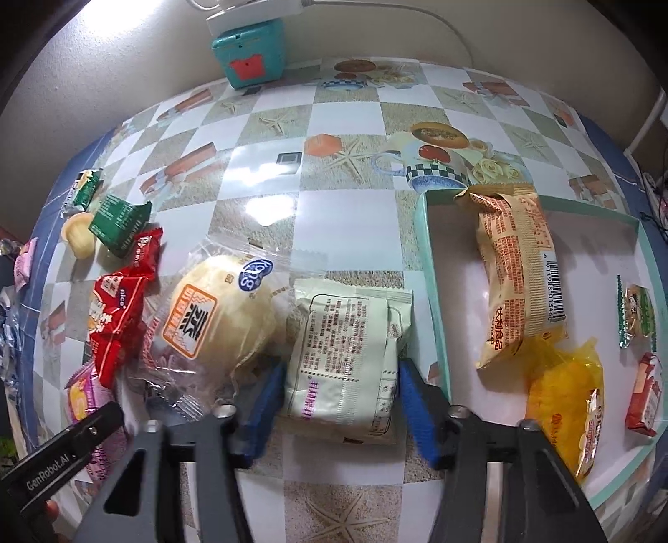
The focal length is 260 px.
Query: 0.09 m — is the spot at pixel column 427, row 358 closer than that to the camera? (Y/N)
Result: N.
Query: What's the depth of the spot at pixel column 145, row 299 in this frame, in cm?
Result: The depth is 15.2 cm.
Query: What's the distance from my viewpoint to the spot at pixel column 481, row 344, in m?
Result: That's 0.127 m.
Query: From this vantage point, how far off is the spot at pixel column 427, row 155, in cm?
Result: About 17.3 cm from the camera.
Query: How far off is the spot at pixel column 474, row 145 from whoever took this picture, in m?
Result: It's about 0.177 m away.
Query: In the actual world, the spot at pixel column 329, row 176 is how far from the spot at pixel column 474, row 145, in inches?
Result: It's about 5.4 in.
